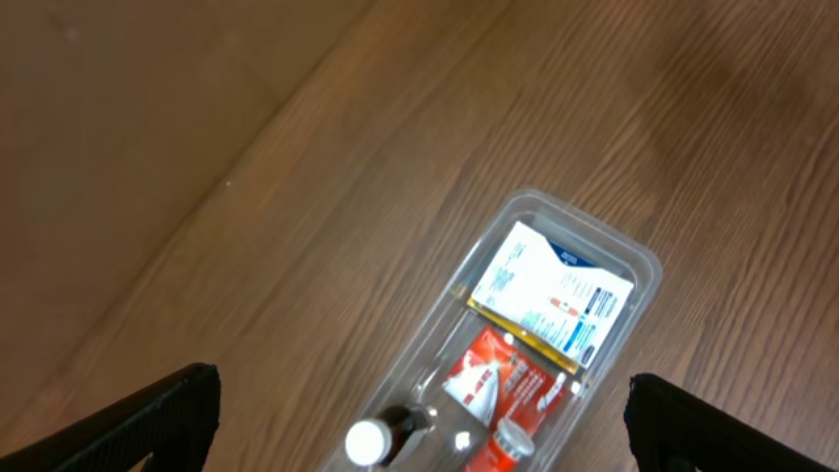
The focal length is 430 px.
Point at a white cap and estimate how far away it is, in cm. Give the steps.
Pixel: (369, 441)
Endpoints: (345, 443), (391, 443)
Apparent span = 391 − 345 = 46 px
Real span ≈ 3.4 cm
Distance = focal length × real span / apparent span = 430 × 3.4 / 46 = 31.8 cm
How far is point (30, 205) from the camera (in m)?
0.378
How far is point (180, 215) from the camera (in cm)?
51.8
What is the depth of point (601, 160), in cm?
45.3
